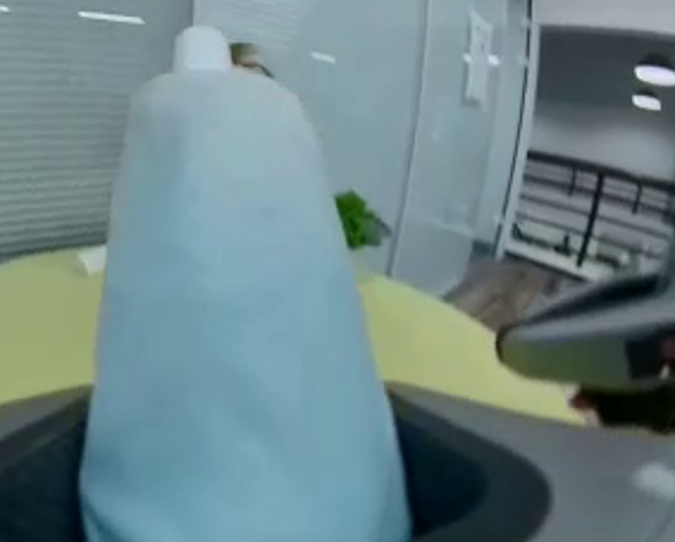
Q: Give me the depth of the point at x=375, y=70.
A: The camera is 121.8 cm from the point at x=375, y=70.
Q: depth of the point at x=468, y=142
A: 200.9 cm, roughly.
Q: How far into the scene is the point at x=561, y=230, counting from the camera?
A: It's roughly 316.6 cm from the lens.
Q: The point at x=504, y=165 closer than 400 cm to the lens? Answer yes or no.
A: Yes
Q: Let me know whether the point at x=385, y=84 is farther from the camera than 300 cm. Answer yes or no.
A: No
